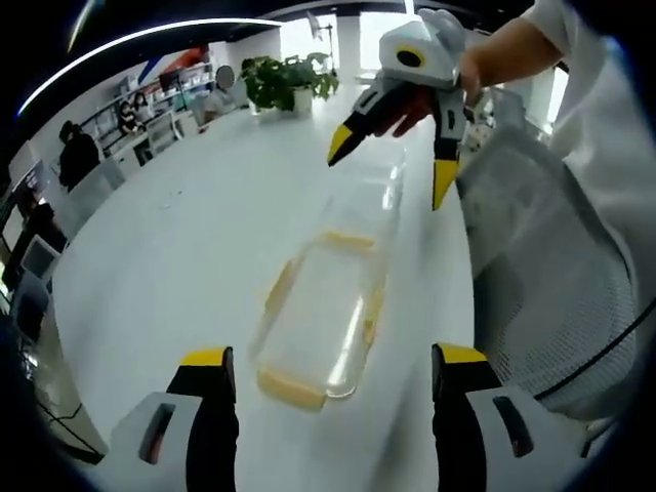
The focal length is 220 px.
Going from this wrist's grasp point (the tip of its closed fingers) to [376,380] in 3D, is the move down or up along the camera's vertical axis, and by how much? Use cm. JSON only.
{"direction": "down", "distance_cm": 7.2}

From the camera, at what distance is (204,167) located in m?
0.49

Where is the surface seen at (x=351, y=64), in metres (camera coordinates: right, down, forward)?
(0.440, -4.541, 3.987)

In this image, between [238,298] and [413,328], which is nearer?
[413,328]

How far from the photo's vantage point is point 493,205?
0.28 metres

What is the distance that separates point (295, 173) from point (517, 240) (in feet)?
1.31

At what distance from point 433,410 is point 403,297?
0.13 metres

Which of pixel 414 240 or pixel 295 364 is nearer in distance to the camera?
pixel 295 364

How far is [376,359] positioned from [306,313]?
0.09 metres

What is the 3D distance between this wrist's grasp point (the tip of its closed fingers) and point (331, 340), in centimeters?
8.4

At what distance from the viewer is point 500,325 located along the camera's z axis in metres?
0.18

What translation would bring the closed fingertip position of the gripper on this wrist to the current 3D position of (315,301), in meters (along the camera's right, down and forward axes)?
(-0.017, 0.008, 0.102)

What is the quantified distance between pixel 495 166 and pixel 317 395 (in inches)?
16.68

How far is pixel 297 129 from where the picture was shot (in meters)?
0.62

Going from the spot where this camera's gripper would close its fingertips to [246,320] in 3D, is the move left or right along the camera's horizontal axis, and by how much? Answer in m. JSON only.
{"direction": "left", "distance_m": 0.091}

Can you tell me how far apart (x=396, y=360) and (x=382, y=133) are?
0.840 feet

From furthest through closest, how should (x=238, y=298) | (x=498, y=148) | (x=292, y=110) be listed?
(x=292, y=110) > (x=498, y=148) > (x=238, y=298)

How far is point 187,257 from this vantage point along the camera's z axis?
0.906ft

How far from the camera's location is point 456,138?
0.547 feet

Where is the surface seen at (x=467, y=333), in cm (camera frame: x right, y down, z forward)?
(14.5, 9.4, 18.8)

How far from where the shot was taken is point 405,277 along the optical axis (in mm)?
243

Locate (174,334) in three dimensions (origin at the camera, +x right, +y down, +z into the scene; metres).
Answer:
(-0.191, 0.106, 0.194)

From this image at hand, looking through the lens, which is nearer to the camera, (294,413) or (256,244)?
(294,413)

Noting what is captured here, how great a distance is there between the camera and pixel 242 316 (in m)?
0.22

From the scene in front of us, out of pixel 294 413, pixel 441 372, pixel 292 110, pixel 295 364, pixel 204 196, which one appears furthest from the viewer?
pixel 292 110

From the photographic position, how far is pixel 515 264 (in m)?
0.20

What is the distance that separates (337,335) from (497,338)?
0.578 feet
